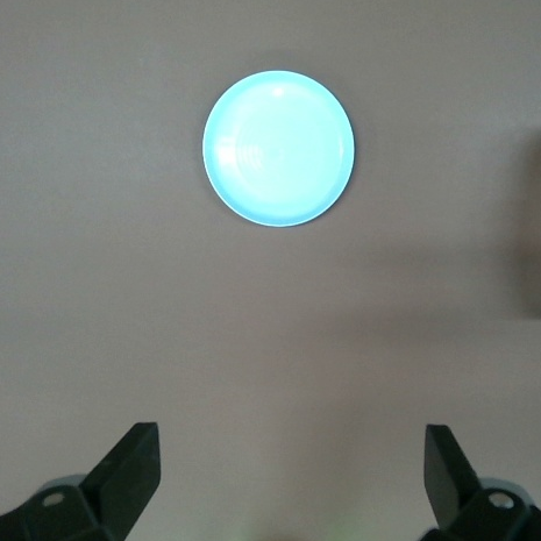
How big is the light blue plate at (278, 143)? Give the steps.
Physical size ≈ 18.5 cm
Opposite edges: (278, 71), (278, 226)
Size in the image = 226 - 71 = 155 px
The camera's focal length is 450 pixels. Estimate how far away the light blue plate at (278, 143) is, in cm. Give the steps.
Depth = focal length * physical size / size in the image = 450 * 18.5 / 155 = 53.7 cm
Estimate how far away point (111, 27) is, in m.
0.54
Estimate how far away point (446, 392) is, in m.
0.64
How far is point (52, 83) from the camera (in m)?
0.54
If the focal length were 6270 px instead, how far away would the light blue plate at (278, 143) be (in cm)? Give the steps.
Depth = focal length * physical size / size in the image = 6270 * 18.5 / 155 = 748.4 cm
